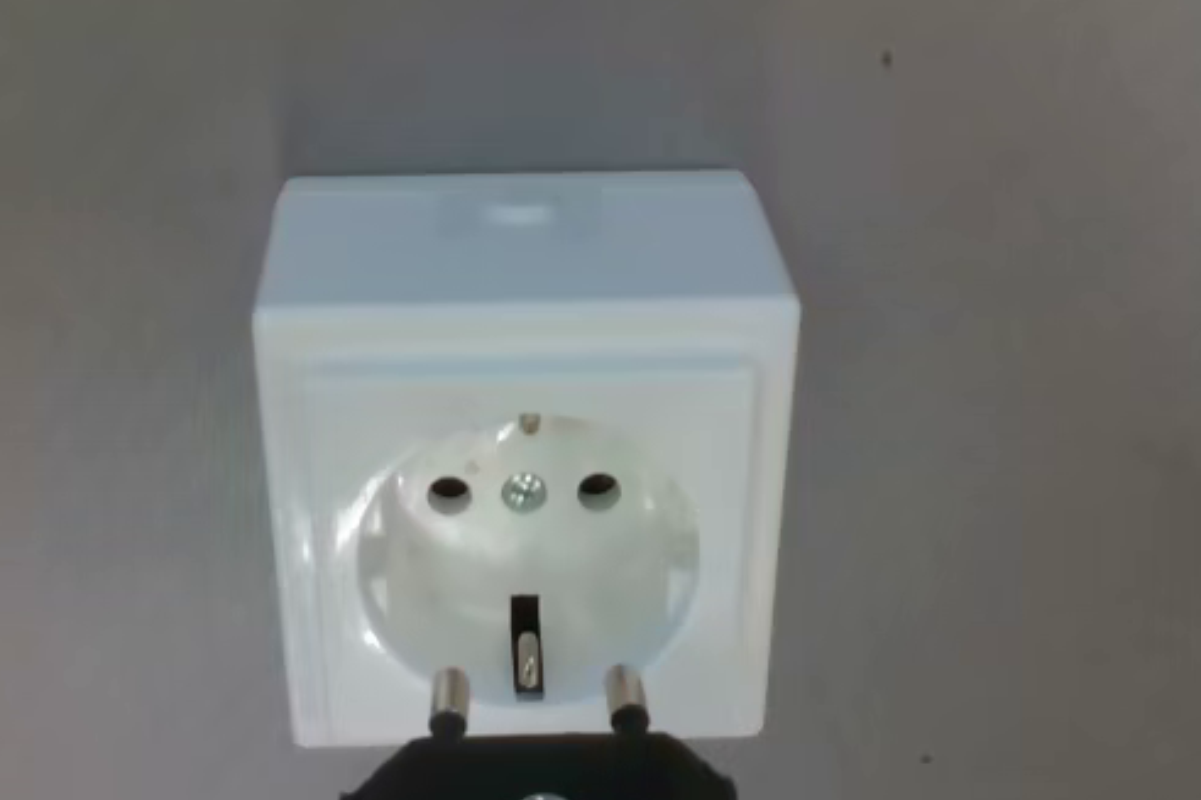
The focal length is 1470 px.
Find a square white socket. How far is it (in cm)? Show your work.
Pixel: (485, 346)
Opposite edges: (267, 462), (785, 453)
Apparent size = √((785 - 267)² + (462 - 453)²) = 518 px
Actual size ≈ 5.7 cm
Depth = focal length · actual size / apparent size = 1470 · 5.7 / 518 = 16.2 cm
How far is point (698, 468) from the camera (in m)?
0.161
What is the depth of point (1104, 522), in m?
0.228
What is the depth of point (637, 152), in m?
0.197
